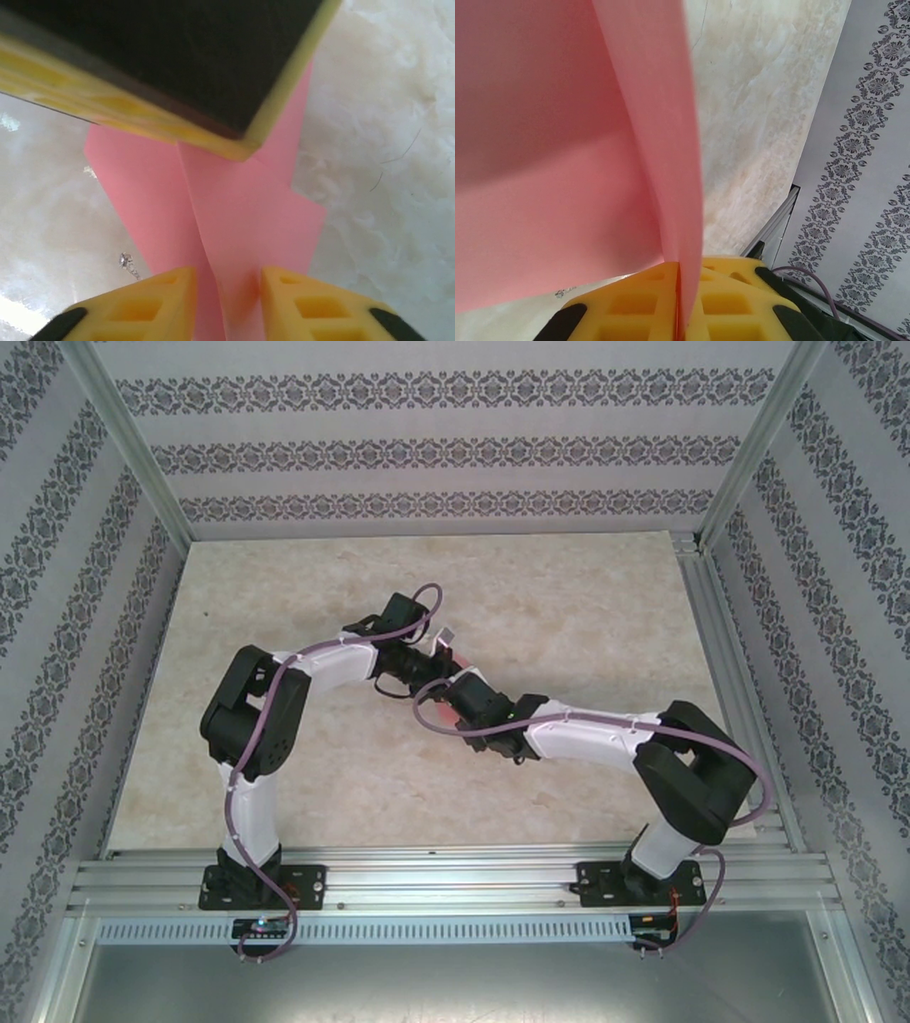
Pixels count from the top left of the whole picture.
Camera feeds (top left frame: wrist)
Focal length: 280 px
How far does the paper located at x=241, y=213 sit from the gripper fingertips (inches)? 1.8 inches
